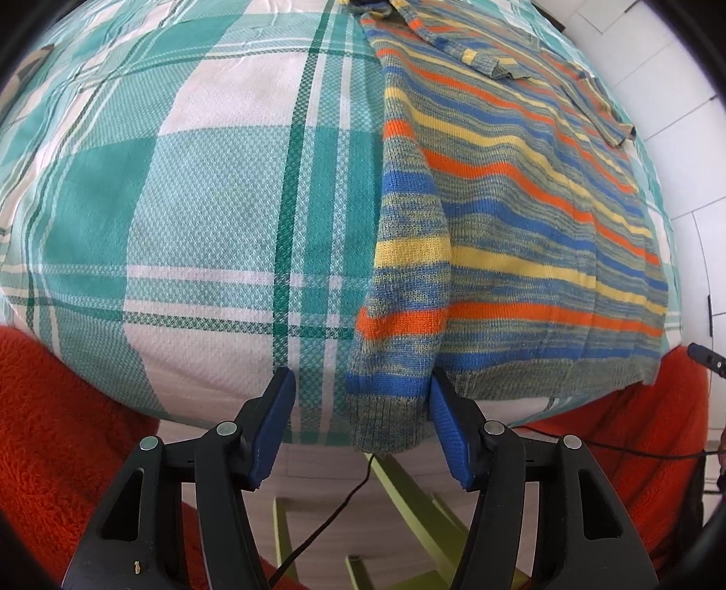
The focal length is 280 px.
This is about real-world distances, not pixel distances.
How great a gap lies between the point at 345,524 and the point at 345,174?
0.911 metres

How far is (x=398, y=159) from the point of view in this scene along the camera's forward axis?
0.376 feet

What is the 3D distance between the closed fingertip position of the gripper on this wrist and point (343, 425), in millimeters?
31

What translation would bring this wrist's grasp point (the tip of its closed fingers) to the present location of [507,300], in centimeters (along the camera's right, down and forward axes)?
(8.0, -3.6, 0.6)

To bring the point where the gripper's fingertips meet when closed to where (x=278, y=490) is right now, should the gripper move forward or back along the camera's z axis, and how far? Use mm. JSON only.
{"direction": "forward", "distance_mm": 503}

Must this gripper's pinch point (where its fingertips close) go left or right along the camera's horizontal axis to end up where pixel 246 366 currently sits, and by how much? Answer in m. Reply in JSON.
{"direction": "left", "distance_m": 0.054}

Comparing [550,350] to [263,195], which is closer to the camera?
[263,195]

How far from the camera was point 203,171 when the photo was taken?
0.376ft

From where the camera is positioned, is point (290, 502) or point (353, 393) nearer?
point (353, 393)

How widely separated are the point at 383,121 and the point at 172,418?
0.716 feet

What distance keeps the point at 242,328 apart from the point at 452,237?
0.108 m

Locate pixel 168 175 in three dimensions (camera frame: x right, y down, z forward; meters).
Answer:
(-0.100, -0.066, 0.111)

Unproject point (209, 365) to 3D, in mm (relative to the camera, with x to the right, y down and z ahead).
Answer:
(-73, 31, 121)

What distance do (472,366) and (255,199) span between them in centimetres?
13.4

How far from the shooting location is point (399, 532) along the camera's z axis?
681 mm

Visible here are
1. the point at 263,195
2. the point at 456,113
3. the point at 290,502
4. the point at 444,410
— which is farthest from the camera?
the point at 290,502

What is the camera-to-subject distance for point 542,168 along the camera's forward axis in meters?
0.150

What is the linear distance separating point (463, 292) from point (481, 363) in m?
0.038

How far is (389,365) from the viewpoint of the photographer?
0.117 m

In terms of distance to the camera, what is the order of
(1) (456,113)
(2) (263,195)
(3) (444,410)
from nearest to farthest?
1. (3) (444,410)
2. (2) (263,195)
3. (1) (456,113)

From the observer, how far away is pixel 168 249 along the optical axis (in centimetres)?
11.0

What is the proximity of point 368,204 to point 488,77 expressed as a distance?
0.600 feet

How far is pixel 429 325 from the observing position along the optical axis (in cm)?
11.4

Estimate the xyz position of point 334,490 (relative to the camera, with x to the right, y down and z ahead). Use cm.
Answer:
(-7.2, 53.8, 66.7)

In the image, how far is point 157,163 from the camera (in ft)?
0.359

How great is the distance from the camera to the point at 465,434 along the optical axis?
74mm
